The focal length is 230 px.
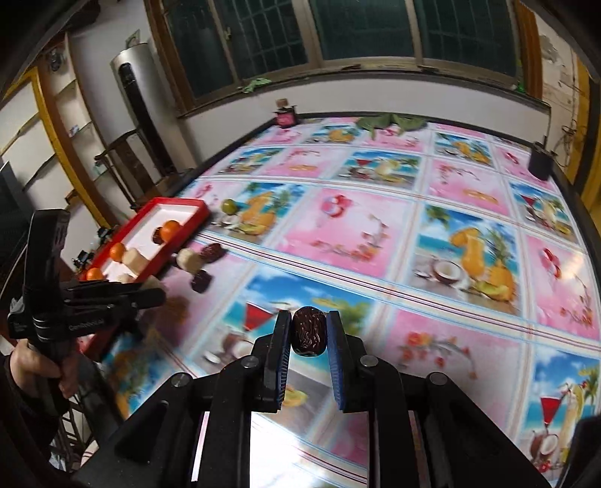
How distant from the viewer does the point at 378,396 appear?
6.1 centimetres

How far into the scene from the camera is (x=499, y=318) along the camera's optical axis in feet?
0.48

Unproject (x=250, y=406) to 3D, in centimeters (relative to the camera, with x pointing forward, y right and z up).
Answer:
(6.5, -1.9, -5.0)

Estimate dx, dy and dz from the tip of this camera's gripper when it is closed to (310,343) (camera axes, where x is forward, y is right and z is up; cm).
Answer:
(-1.6, 0.1, -0.7)

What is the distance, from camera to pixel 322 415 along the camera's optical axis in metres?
0.14

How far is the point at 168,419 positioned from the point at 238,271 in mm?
212

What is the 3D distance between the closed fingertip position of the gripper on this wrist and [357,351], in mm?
45

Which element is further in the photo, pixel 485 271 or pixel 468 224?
pixel 468 224

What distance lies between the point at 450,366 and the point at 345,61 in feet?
5.02

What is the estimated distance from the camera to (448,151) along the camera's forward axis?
0.34m

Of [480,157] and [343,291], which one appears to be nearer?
[343,291]

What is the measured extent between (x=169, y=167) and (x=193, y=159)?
29.5 centimetres

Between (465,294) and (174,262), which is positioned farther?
(174,262)

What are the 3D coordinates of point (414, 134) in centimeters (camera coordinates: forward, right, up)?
(41.5, 23.6, 27.2)

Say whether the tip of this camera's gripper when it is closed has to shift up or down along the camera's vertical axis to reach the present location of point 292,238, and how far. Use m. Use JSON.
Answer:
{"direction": "up", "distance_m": 0.060}

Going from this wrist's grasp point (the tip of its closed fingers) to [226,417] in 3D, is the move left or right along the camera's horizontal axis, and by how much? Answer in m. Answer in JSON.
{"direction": "left", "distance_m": 0.024}

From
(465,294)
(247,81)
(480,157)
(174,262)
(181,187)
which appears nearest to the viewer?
(465,294)

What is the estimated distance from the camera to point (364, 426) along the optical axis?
126mm

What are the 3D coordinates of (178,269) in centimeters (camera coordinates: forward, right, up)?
(27.9, -17.3, -1.5)

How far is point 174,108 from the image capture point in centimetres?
148.7

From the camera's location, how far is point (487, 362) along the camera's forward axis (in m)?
0.13

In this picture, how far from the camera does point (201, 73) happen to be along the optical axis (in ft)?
4.43

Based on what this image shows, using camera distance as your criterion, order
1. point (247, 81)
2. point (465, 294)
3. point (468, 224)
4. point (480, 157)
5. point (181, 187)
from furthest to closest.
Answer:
1. point (247, 81)
2. point (181, 187)
3. point (480, 157)
4. point (468, 224)
5. point (465, 294)

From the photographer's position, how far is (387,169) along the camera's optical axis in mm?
330

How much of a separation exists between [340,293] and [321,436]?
0.12m

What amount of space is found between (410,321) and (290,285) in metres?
0.12

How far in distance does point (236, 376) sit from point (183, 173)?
5.835ft
